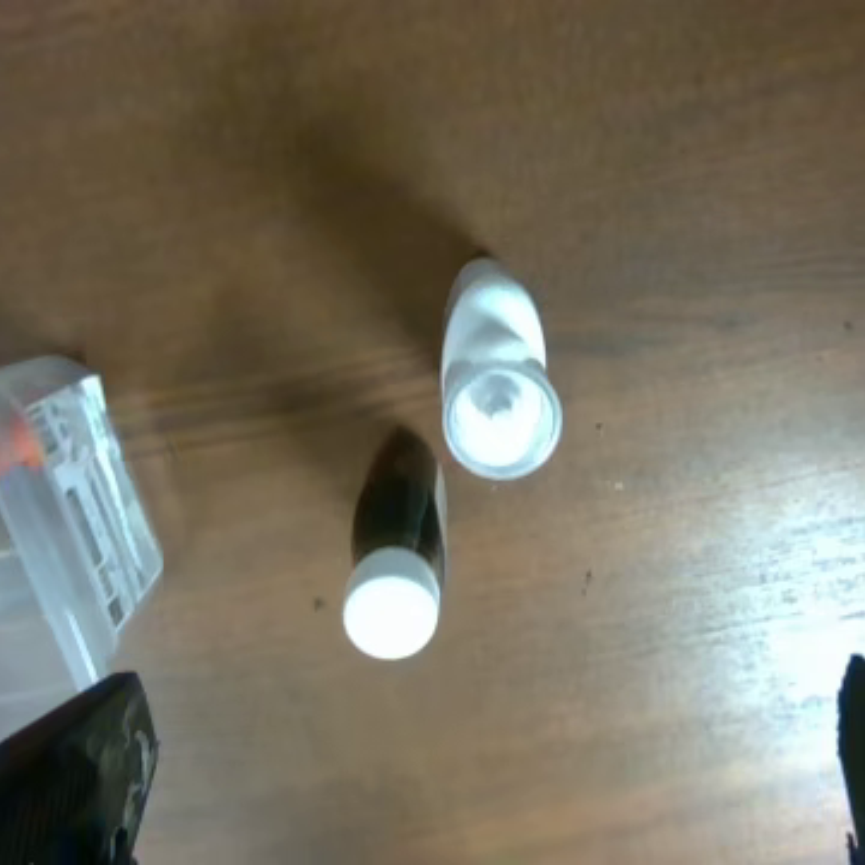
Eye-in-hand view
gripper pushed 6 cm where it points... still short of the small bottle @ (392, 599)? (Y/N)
Y.
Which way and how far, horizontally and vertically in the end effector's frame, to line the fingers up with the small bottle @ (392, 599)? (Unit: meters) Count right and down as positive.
-0.023, 0.076
